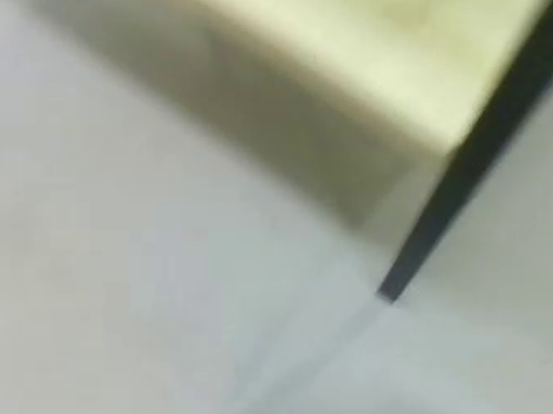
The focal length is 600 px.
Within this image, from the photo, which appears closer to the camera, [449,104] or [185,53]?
[449,104]

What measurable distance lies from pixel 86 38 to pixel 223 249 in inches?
6.75

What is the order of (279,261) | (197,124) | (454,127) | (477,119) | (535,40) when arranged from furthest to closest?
(197,124), (279,261), (454,127), (477,119), (535,40)

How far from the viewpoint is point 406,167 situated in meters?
0.329

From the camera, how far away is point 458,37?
168mm

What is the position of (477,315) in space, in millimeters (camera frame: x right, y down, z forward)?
(107, 57, 301)

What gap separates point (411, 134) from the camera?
16.2cm

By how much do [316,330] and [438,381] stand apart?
0.228 ft

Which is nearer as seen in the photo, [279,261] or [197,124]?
[279,261]

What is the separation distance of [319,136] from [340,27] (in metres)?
0.169

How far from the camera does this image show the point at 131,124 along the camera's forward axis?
1.132 feet

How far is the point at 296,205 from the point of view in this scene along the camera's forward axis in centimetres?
32.4

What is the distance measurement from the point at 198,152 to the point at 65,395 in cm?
15.3

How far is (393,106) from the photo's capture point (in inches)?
6.33

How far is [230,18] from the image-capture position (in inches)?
7.02

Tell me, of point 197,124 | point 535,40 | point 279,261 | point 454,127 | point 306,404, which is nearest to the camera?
point 535,40

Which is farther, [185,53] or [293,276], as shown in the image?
[185,53]

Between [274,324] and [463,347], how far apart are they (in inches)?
3.94

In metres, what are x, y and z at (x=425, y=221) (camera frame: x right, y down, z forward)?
(0.049, 0.005, 0.195)

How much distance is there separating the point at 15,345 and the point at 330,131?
216mm

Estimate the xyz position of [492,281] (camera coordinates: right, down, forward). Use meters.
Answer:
(0.117, 0.039, 0.306)

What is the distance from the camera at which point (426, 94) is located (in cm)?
16.1

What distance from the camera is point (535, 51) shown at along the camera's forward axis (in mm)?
99
